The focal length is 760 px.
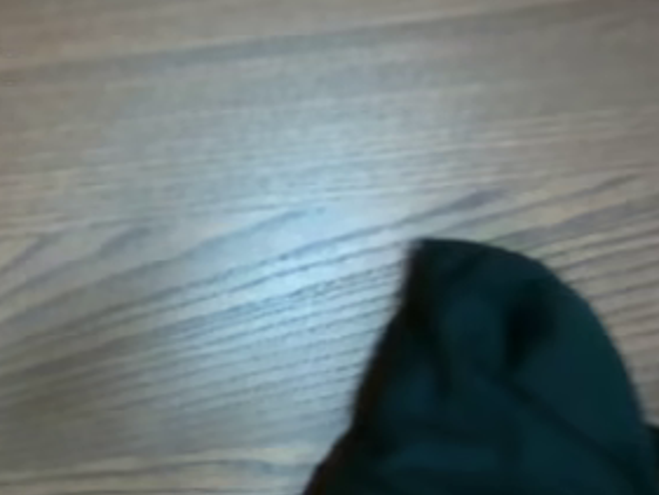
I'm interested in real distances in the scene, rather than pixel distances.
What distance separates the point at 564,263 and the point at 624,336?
0.05 meters

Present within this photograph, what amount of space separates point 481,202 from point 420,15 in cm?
10.5

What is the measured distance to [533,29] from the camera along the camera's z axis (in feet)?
1.46

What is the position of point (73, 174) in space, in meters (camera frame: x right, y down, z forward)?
(-0.133, -0.039, 0.386)

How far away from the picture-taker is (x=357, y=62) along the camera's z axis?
0.42 meters

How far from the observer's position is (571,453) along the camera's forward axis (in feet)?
1.23

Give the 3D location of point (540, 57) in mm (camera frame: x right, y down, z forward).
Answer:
(109, -100, 443)

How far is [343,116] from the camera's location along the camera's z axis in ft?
1.37

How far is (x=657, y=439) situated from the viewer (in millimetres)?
419

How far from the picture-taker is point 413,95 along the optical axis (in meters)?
0.43

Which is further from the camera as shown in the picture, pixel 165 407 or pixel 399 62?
pixel 399 62

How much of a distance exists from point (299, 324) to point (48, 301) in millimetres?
131

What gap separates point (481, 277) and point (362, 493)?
4.78 inches

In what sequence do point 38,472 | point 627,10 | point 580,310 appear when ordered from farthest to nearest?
point 627,10
point 580,310
point 38,472

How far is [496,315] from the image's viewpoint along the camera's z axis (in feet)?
1.29

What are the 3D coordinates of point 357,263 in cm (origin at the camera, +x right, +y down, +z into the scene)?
(1.3, 0.9, 41.0)

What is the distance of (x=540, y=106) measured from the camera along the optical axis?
17.30 inches

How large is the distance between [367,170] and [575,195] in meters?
0.11

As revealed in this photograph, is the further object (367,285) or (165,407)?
(367,285)

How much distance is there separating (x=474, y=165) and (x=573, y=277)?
0.257 feet

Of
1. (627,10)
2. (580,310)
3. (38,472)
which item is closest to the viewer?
(38,472)

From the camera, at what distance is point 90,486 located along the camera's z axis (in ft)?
1.21

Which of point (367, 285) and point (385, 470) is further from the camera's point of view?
point (367, 285)
